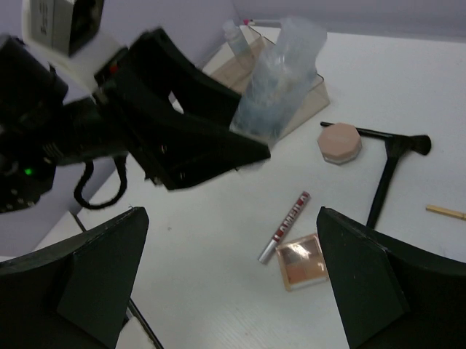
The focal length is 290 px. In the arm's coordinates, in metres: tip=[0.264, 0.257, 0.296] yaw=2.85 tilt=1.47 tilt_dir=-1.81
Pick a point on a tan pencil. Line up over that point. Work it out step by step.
Tan pencil: pixel (434, 209)
Spot straight below the gripper: (332, 306)
Offset right in the image: about 0.151 m
Offset up in the image: about 0.107 m
Image right, in the arm's axes = (cos(yaw), sin(yaw)) = (cos(2.85), sin(2.85)) = (-0.958, 0.287)
Image up, in the arm's axes = (-sin(yaw), cos(yaw)) = (-0.287, -0.958)
Move = offset right * image right + offset up * image up = 0.151 * (-0.958, 0.287) + 0.107 * (-0.287, -0.958) = (-0.175, -0.059) m
New position = tip + move = (0.264, 0.257) + (-0.175, -0.059) = (0.089, 0.198) m
Length of the move = sqrt((-0.175)^2 + (-0.059)^2) = 0.185 m
Lined up before the move (within 0.02 m)? 0.185 >= 0.02, so no
